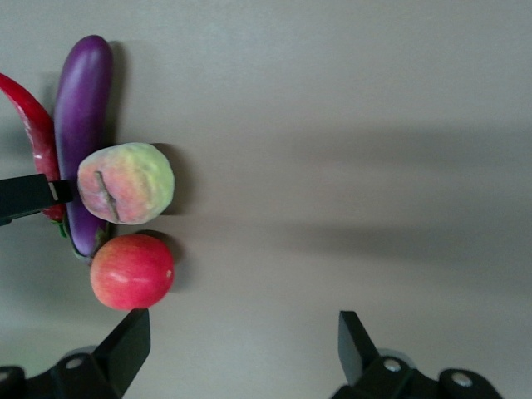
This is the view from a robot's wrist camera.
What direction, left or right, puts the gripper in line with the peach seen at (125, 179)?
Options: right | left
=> left
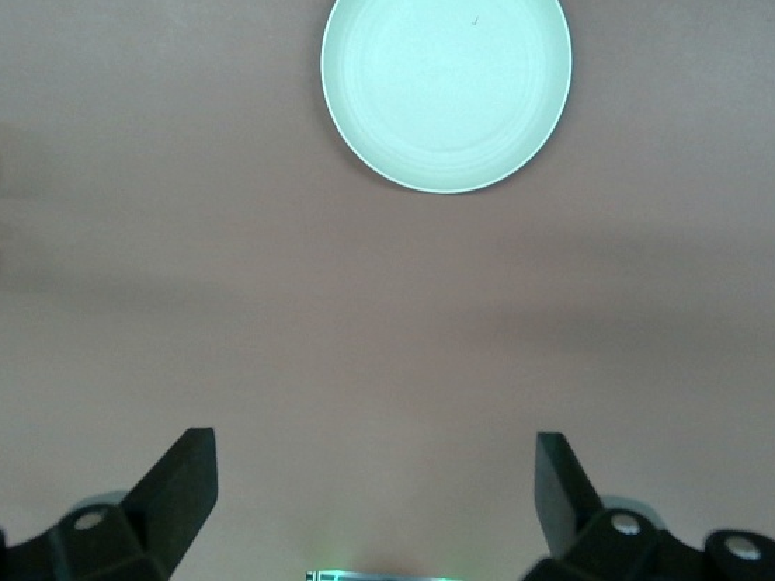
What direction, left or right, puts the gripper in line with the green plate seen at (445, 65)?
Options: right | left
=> right
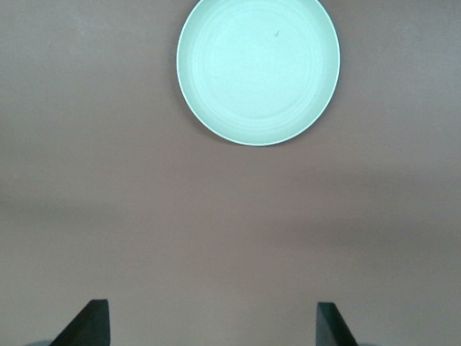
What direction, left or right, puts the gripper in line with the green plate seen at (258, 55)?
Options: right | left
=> right
